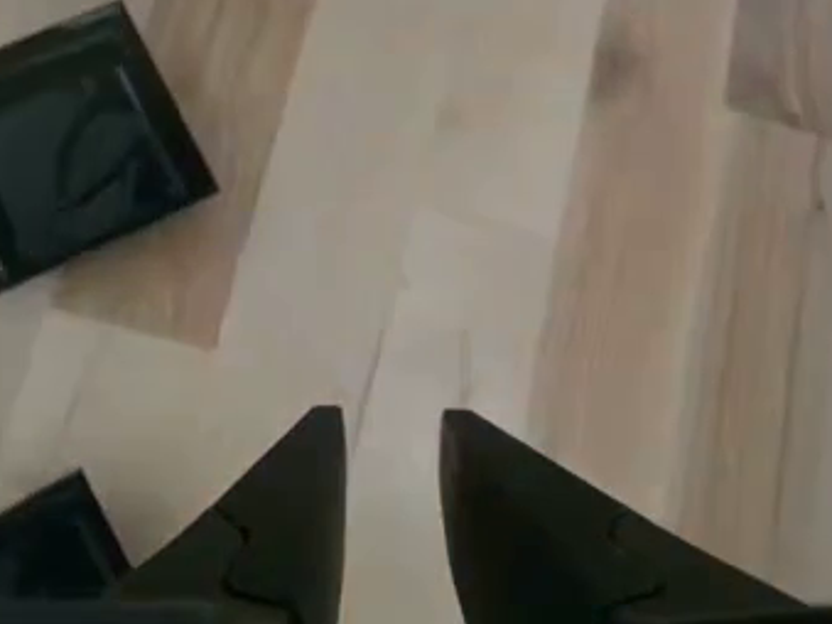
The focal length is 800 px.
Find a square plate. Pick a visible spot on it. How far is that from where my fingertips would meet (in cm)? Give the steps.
Where the fingertips would meet: at (395, 441), depth ≈ 10.9 cm
Square plate: at (62, 143), depth ≈ 21.4 cm
Ahead = object depth - fingertip depth = 21.4 - 10.9 = 10.5 cm
Right of the fingertips ≈ -7.9 cm
Down from the fingertips ≈ -6.2 cm
Distance = √(ahead² + right² + down²) = √(10.5² + (-7.9)² + (-6.2)²) = 14.5 cm
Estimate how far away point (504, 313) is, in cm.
22.7
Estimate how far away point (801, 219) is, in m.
0.243
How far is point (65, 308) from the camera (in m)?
0.215
